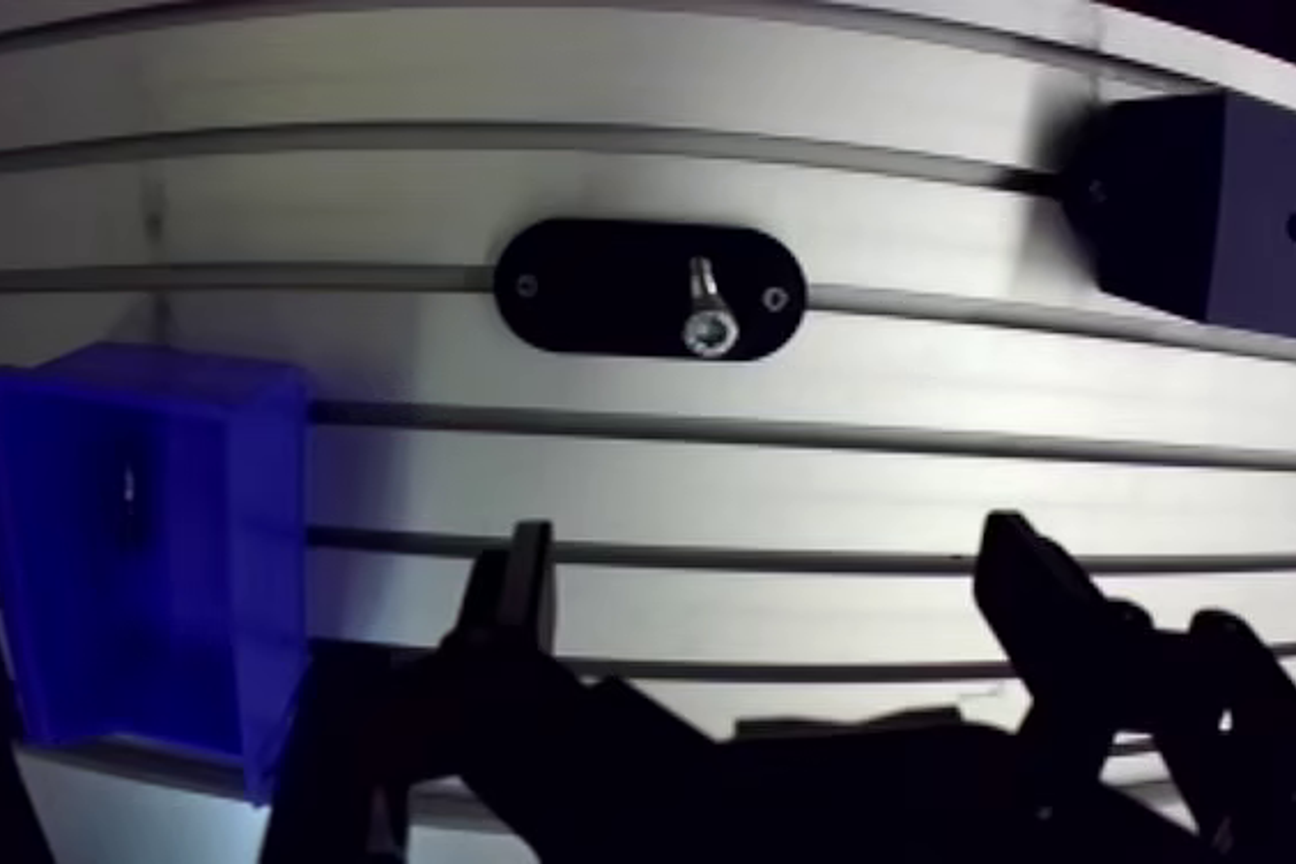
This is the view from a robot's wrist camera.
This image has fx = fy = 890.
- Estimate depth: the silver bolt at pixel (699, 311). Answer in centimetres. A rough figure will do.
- Estimated at 25 cm.
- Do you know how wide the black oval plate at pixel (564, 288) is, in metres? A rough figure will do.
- Just about 0.05 m.
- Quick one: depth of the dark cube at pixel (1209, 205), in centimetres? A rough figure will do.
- Somewhere near 22 cm.
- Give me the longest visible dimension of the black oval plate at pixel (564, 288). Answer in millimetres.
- I'd guess 105 mm.
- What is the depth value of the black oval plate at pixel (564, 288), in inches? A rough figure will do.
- The depth is 11 in.
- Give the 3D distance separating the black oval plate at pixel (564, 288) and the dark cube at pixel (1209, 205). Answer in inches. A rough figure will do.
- roughly 8 in
